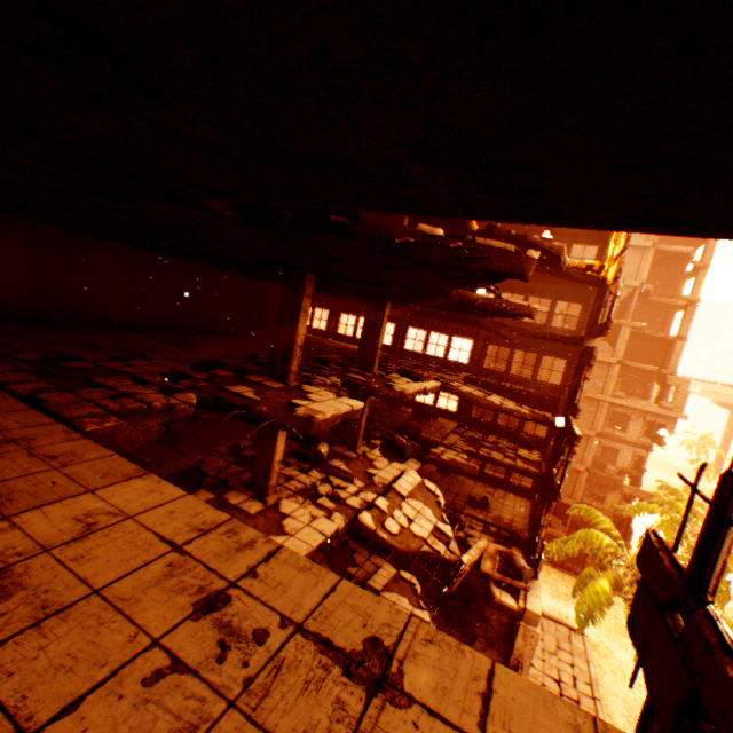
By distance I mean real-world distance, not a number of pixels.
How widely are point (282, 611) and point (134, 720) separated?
2.88ft

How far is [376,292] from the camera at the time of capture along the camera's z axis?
9672 millimetres

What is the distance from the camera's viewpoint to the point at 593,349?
13.0 metres

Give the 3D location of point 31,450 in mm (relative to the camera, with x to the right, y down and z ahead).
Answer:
(-3290, 827, 3600)

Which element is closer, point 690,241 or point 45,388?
point 45,388

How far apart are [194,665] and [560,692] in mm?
26351

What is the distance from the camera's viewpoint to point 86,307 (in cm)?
1157

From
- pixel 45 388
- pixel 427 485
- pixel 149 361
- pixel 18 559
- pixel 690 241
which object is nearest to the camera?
pixel 18 559

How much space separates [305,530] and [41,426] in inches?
217

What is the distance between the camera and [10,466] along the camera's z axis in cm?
327

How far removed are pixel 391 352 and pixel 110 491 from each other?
20.5 metres

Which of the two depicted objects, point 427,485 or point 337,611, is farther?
point 427,485

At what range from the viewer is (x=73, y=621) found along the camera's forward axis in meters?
2.00

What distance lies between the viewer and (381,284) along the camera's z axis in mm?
8055

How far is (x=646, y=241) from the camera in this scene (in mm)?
28797

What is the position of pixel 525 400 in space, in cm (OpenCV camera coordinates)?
(885, 188, 2044)

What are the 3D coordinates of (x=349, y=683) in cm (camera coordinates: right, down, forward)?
(-9, 171, 198)

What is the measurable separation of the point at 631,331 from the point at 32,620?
129 ft

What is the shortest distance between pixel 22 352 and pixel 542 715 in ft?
30.0

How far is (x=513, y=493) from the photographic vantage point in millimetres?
20719

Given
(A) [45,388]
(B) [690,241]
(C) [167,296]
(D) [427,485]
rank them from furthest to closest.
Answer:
(B) [690,241] > (C) [167,296] > (D) [427,485] > (A) [45,388]

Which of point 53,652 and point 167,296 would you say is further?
point 167,296

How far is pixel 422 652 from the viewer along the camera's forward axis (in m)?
2.26
